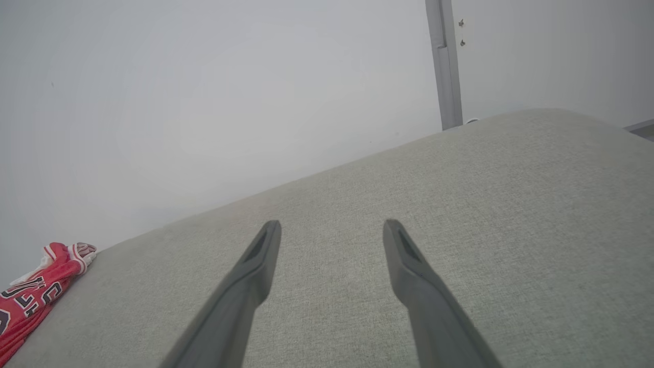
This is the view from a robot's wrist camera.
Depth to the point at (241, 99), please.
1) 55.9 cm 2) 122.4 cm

1

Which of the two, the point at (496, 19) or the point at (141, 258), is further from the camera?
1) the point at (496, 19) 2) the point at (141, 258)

1

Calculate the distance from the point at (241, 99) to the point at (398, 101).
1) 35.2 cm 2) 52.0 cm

1

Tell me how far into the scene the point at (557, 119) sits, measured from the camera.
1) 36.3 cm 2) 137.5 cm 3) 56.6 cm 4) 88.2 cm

1

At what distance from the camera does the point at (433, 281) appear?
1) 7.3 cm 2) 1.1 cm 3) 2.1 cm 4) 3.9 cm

1

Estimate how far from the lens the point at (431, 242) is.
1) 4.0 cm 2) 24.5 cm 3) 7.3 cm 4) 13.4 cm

2

